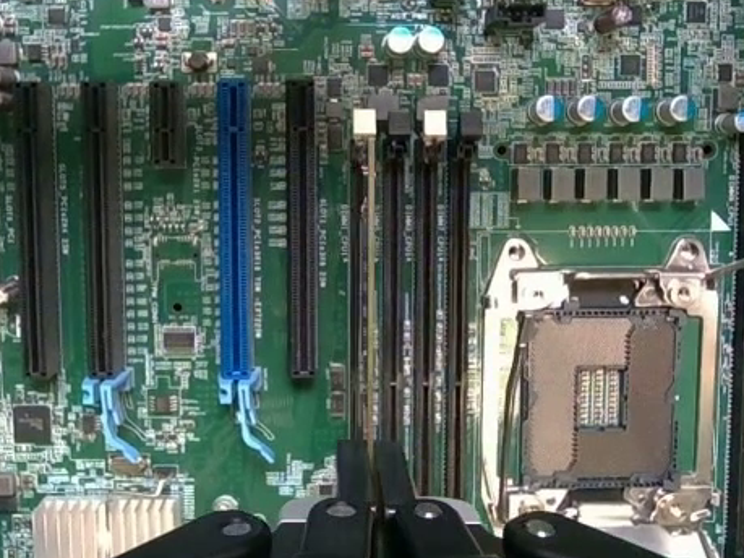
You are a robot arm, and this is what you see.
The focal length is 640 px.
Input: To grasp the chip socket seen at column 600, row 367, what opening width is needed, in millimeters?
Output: 49mm
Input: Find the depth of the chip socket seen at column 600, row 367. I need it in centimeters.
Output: 20.4cm
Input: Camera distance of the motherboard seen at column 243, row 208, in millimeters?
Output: 193mm
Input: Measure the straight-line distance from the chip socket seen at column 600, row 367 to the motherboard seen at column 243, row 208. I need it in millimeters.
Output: 125mm
